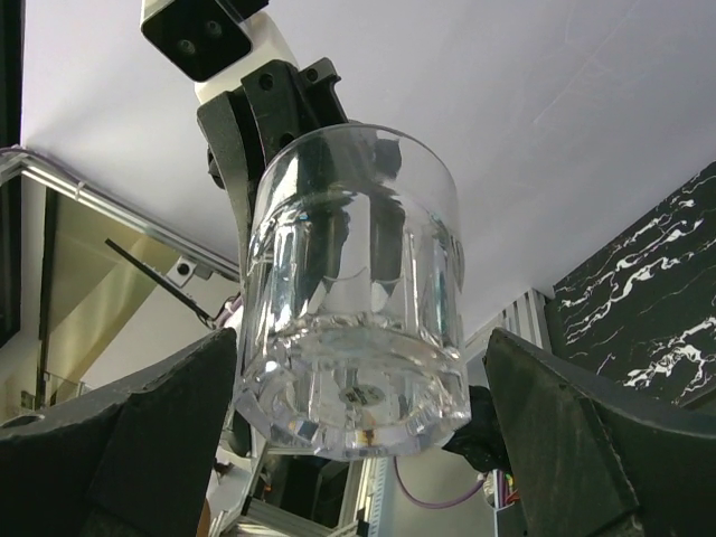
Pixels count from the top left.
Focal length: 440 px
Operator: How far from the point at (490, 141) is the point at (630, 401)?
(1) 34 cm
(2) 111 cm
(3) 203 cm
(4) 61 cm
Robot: (4)
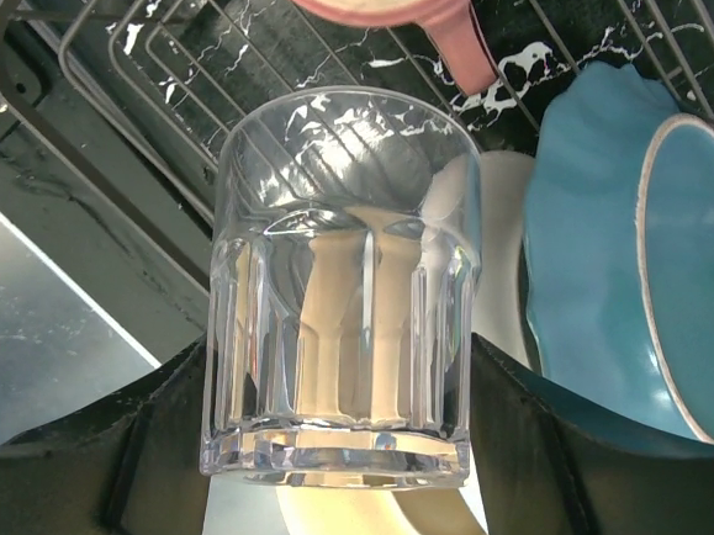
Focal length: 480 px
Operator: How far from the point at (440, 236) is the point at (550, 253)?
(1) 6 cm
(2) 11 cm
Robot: (1)
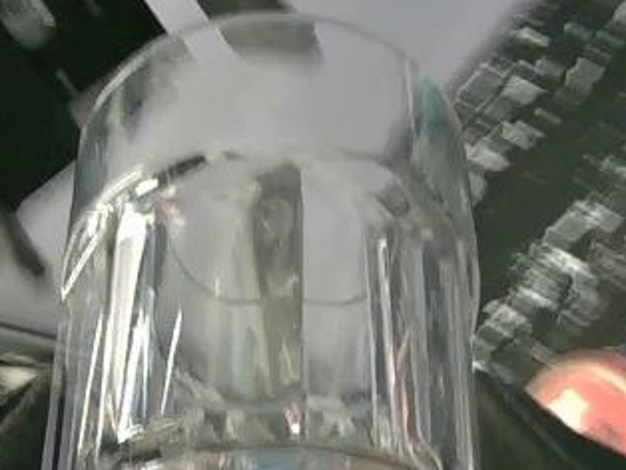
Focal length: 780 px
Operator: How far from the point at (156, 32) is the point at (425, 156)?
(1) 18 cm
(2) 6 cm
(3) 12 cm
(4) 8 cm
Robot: (1)
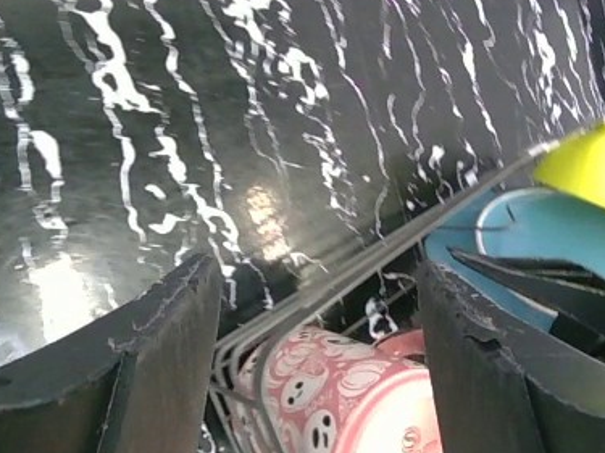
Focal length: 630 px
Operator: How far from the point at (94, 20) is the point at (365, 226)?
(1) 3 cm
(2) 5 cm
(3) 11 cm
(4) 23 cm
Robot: (4)
